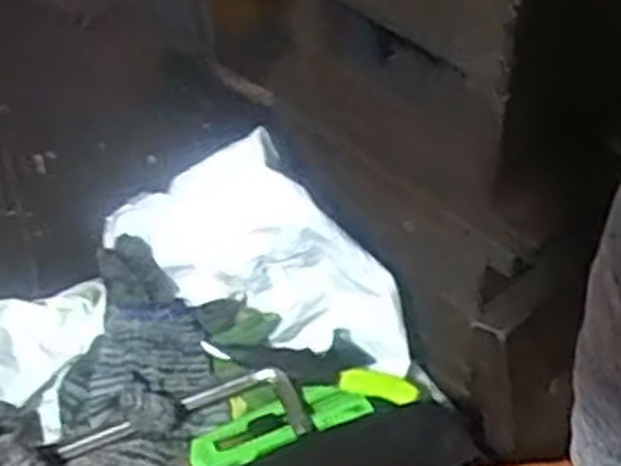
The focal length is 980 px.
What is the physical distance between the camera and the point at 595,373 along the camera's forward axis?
324mm

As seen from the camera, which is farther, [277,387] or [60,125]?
[60,125]

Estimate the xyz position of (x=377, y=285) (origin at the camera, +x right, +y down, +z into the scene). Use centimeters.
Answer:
(4.4, 3.5, 64.6)

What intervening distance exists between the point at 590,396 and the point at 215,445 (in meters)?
0.343

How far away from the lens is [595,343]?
32.0cm

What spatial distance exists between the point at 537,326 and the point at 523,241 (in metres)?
0.051

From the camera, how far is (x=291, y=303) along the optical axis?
2.193ft

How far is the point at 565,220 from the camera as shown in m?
0.571

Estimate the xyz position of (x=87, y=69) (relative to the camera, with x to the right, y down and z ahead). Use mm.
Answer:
(-309, -226, 1369)

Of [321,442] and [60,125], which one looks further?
[60,125]

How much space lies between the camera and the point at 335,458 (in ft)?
2.109

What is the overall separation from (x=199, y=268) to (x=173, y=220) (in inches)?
1.47

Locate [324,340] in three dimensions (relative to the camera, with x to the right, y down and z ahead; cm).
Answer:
(1.0, 7.7, 69.6)

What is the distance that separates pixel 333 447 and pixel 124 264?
7.36 inches

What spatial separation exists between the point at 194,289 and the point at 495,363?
0.207m

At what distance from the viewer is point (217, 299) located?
658mm

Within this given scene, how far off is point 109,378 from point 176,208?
122 millimetres

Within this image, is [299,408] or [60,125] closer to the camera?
[299,408]

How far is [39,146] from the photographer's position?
134.1 cm

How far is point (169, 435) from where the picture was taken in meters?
0.631

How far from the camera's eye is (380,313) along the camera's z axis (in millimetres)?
661
